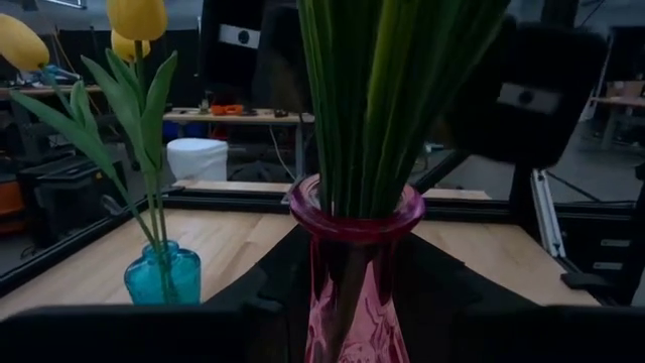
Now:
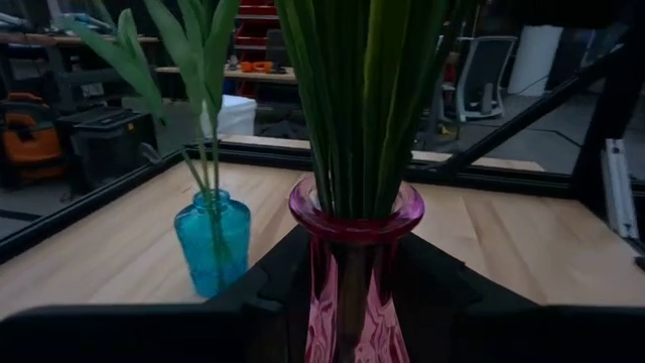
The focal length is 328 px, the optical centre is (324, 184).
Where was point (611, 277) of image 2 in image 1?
[540, 295]
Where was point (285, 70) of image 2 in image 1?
[256, 111]
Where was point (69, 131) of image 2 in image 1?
[32, 183]
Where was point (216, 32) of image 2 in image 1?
[151, 107]
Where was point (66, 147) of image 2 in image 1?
[28, 200]
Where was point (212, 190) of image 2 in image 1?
[161, 241]
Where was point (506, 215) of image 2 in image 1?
[452, 243]
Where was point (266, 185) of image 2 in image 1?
[226, 230]
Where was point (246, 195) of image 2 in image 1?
[205, 241]
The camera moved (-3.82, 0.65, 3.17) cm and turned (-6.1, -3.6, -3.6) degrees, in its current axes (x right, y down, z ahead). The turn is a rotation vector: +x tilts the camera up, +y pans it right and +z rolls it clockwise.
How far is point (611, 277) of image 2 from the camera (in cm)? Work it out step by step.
In image 1: (540, 295)
Lens distortion: small
Corrected for the turn = (540, 295) rotated by (6.1, 3.6, 3.6) degrees = (557, 275)
Disparity in x = 557 - 611 = -54 px
Pixels from centre = 557 - 324 = 233 px
Depth = (focal length * move right - pixels from centre * move ahead) / disparity = (328 * (-3.82) - 233 * 3.17) / (-54) = (-1252.96 - 738.61) / (-54) = -1991.57 / (-54) = 36.9 cm
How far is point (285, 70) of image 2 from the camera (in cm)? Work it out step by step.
In image 1: (256, 111)
Lens distortion: small
Corrected for the turn = (256, 111) rotated by (6.1, 3.6, 3.6) degrees = (281, 71)
Disparity in x = 281 - 285 = -4 px, too small to triangulate
Depth ≈ 283.8 cm
